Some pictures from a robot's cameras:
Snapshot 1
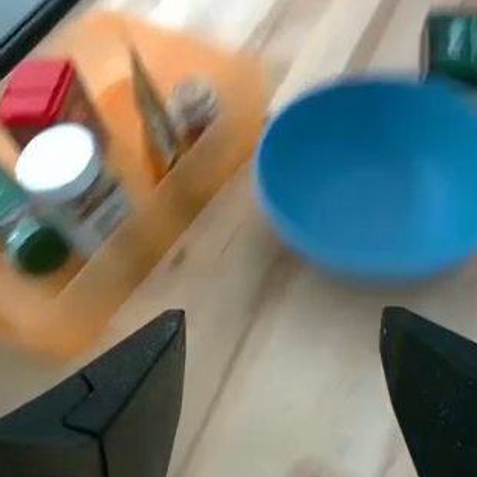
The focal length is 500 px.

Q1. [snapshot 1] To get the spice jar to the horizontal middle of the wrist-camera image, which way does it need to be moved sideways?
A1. Right.

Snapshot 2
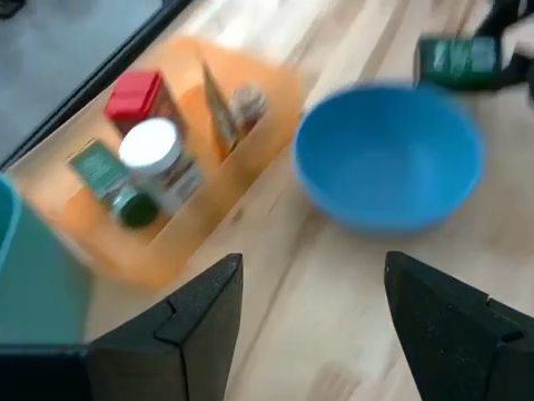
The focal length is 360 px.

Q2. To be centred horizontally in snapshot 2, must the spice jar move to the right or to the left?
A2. Right.

